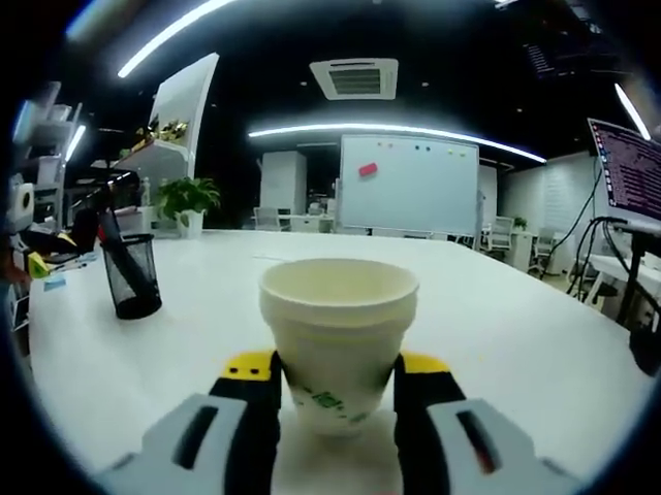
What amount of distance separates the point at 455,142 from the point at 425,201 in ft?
1.50

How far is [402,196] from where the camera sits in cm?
124.3

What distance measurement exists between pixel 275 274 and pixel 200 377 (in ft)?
0.40

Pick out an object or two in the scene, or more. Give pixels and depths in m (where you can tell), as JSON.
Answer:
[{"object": "white paper cup", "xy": [337, 341], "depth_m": 0.067}, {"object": "holder", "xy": [132, 276]}]

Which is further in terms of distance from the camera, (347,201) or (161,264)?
(347,201)

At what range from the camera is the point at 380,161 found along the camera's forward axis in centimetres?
123.7

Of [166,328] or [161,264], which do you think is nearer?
[166,328]

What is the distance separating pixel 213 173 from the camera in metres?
4.01

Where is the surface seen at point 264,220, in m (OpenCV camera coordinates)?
(-1.241, -0.462, 3.449)

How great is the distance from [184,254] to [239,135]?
4775 millimetres

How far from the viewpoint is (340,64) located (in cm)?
170.8

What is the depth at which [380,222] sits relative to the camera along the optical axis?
1.29m

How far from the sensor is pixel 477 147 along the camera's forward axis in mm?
1083

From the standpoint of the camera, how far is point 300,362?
0.07 m

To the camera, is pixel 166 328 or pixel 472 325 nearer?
pixel 166 328

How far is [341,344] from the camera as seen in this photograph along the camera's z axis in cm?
6.7

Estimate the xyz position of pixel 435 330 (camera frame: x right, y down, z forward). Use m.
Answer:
(0.109, 0.095, 0.220)

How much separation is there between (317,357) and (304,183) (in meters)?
6.36
